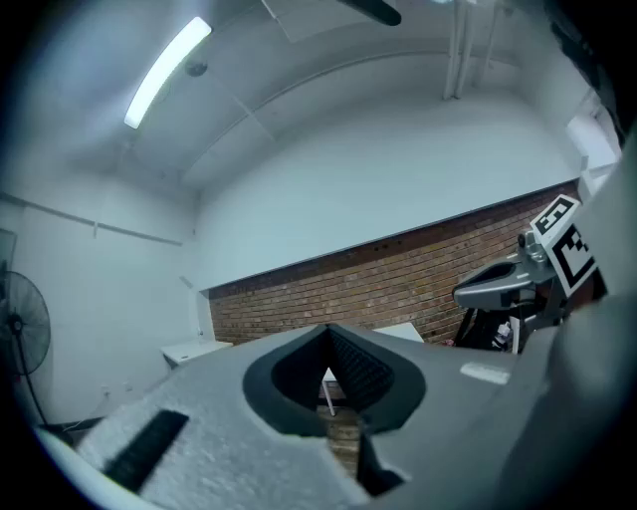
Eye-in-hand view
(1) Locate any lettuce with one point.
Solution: not in frame
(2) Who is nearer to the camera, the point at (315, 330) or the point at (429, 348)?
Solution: point at (429, 348)
